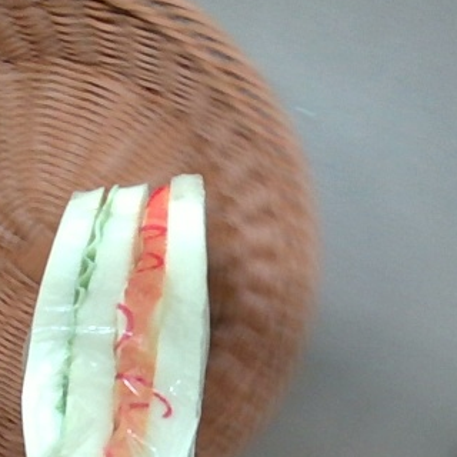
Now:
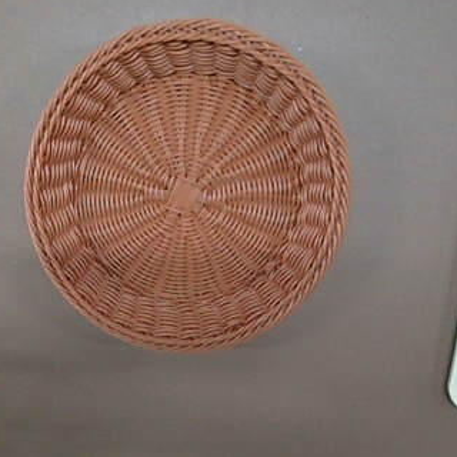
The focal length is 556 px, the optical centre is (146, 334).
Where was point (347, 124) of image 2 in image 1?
[332, 256]
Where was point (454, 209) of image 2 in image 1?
[443, 447]
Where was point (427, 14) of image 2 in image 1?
out of view
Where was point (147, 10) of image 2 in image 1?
out of view
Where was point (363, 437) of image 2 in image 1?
out of view
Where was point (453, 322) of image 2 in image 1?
out of view
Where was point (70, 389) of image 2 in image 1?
out of view
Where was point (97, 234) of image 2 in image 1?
out of view
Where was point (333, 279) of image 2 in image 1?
out of view
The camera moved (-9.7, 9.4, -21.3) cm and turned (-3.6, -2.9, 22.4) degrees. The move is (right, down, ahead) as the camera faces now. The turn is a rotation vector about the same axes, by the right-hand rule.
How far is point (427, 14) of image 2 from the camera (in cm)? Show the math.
In image 1: out of view, so can't triangulate
Depth ≈ 48.5 cm
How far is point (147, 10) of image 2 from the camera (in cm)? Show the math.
In image 1: out of view, so can't triangulate
Depth ≈ 49.8 cm
